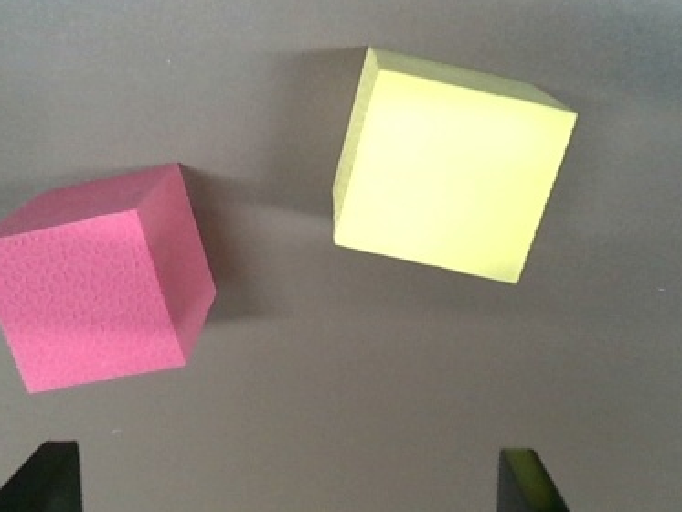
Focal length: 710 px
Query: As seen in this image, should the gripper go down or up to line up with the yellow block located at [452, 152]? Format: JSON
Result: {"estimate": "up"}
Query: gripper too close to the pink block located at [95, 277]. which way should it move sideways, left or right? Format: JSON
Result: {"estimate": "right"}
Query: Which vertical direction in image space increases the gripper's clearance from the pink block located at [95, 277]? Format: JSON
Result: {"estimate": "down"}
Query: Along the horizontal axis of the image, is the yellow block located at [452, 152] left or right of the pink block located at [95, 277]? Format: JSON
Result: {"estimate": "right"}
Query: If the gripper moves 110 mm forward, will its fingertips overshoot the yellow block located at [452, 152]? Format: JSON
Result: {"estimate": true}
